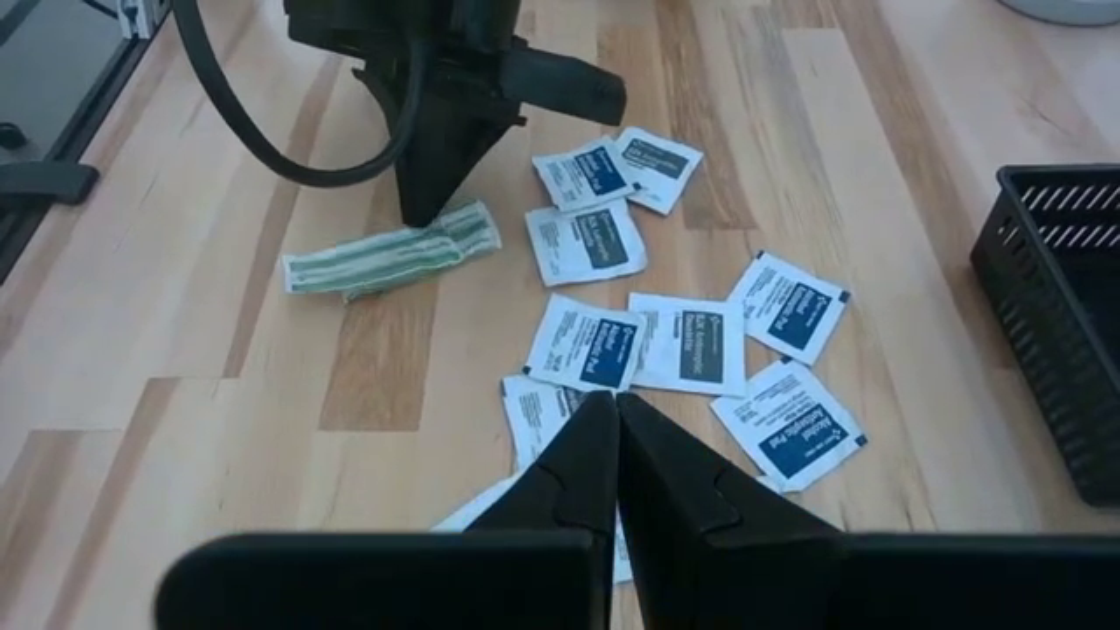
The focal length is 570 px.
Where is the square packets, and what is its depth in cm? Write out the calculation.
Position in the image: (674, 342)
Edges: (648, 343), (744, 343)
Size in pixels = 744 - 648 = 96 px
Real size ≈ 4.6 cm
Distance from the camera = focal length × real size / size in pixels = 570 × 4.6 / 96 = 27.3 cm
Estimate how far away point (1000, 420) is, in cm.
25.3
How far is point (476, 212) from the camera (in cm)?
31.5
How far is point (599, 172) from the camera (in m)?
0.329
